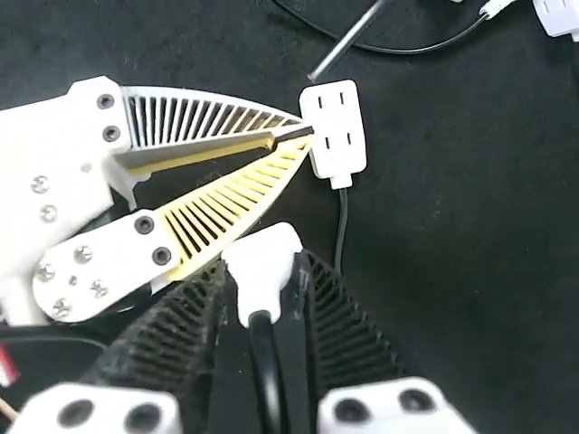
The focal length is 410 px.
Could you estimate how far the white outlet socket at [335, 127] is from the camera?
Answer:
around 8.6 inches
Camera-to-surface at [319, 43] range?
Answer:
around 9.1 inches
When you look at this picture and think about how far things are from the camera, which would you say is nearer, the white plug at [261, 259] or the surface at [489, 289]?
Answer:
the white plug at [261, 259]
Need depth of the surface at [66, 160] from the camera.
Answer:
around 4.5 inches
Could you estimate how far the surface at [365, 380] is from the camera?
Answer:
around 3.3 inches
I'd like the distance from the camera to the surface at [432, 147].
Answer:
around 9.6 inches
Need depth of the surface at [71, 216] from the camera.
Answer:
around 4.3 inches
